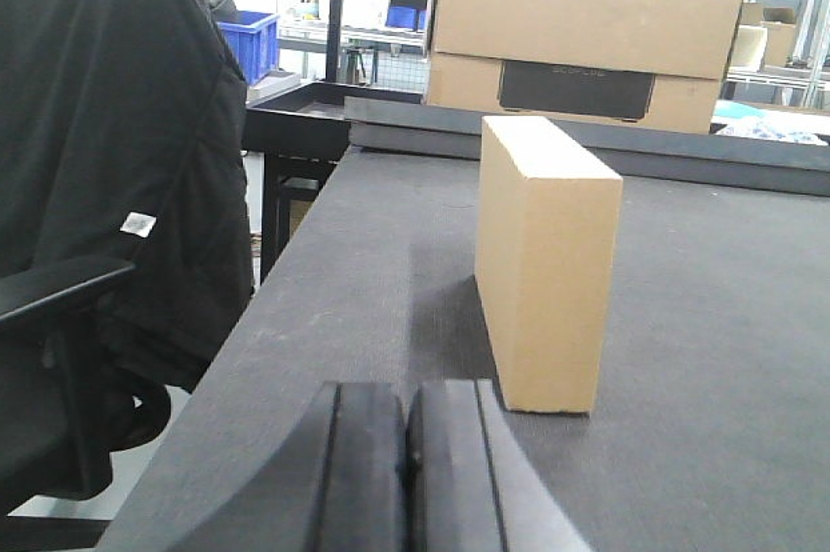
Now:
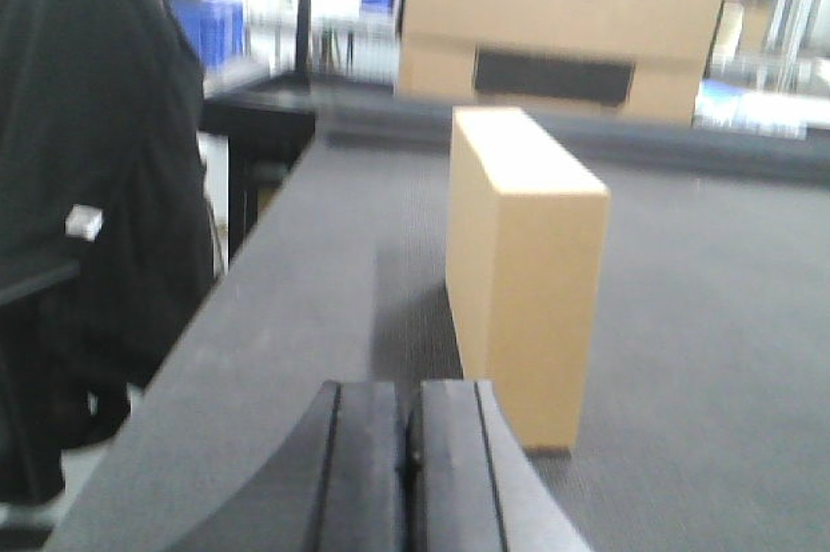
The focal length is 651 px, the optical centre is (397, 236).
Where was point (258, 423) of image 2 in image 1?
[314, 388]
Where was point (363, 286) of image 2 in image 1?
[400, 277]
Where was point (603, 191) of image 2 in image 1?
[618, 179]
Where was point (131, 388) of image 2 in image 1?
[175, 382]
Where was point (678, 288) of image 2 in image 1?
[694, 283]
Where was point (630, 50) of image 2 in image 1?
[650, 61]
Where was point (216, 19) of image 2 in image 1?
[253, 34]
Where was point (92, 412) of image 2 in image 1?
[140, 404]
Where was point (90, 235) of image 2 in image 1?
[142, 236]
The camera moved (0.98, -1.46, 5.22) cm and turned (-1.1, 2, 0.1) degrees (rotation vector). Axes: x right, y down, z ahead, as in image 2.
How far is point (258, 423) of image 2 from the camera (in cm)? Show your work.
Same point in image 1: (314, 388)
Lens distortion: small
Without the rotation = (314, 388) rotated by (1.1, -2, -0.1) degrees = (291, 376)
Parallax in y = 376 - 423 = -47 px
Pixels from centre = 376 - 236 = 140 px
Depth = (focal length * move down - pixels from centre * move ahead) / parallax = (651 * (-1.46) - 140 * 5.22) / (-47) = (-950.46 - 730.8) / (-47) = -1681.26 / (-47) = 35.8 cm
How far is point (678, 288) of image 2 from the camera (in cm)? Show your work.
Same point in image 1: (694, 283)
Lens distortion: small
Without the rotation = (694, 283) rotated by (1.1, -2, -0.1) degrees = (667, 269)
Parallax in y = 269 - 288 = -19 px
Pixels from centre = 269 - 236 = 33 px
Depth = (focal length * move down - pixels from centre * move ahead) / parallax = (651 * (-1.46) - 33 * 5.22) / (-19) = (-950.46 - 172.26) / (-19) = -1122.72 / (-19) = 59.1 cm
